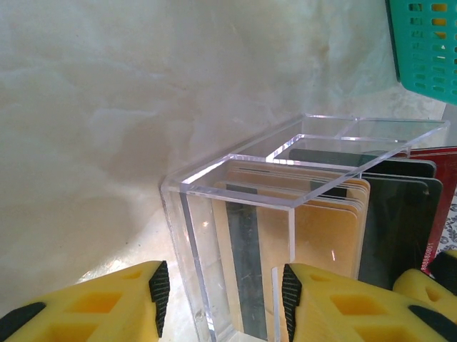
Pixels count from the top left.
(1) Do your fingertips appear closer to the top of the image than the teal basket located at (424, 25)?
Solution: no
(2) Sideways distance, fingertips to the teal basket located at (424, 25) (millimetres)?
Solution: 130 mm to the right
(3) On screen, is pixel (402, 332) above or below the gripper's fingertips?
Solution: below
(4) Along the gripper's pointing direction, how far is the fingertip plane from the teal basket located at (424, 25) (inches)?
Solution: 5.5 in
